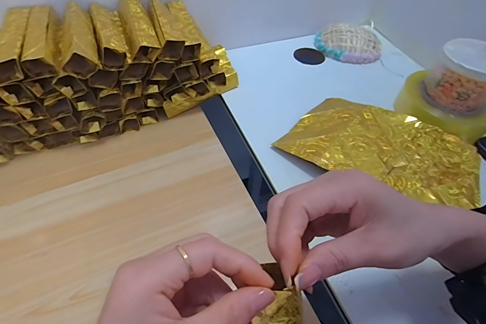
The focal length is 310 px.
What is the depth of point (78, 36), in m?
0.375
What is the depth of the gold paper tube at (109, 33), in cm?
41.6
